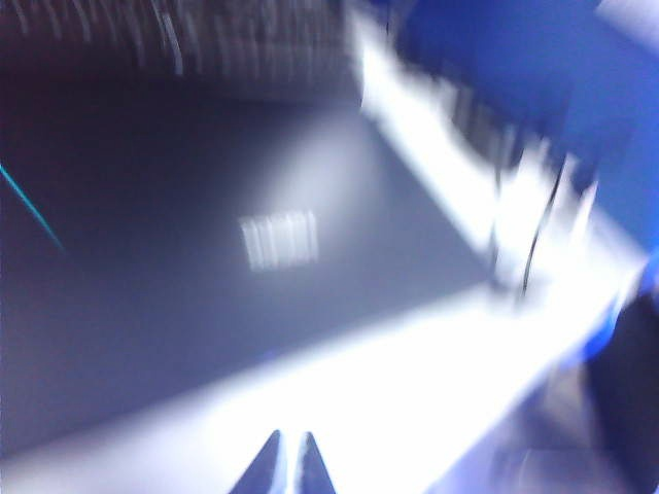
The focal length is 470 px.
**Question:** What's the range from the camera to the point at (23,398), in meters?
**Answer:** approx. 0.172 meters

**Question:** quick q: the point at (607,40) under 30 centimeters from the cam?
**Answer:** nope

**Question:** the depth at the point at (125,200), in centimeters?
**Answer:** approx. 25.0 centimeters

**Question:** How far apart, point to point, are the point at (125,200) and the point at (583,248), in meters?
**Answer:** approx. 0.519 meters

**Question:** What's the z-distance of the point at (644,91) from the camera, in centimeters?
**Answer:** approx. 59.8 centimeters

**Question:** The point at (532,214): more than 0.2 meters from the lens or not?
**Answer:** yep

